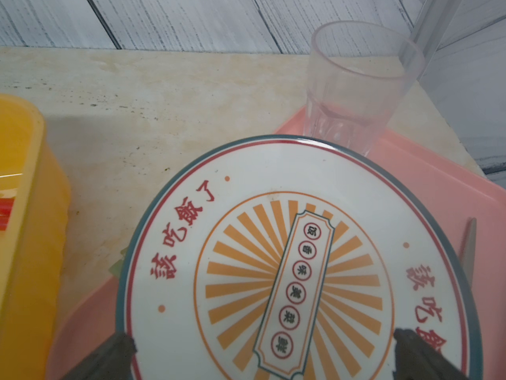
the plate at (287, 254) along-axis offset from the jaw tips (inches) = 3.0
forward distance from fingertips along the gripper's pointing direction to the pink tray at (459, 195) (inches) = 5.8
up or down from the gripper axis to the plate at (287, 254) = down
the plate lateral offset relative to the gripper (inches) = right: 0.5
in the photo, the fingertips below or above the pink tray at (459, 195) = below
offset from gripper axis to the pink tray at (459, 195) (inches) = right: 6.8, then down: 1.1
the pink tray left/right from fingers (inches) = right: 6.8
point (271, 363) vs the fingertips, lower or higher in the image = lower
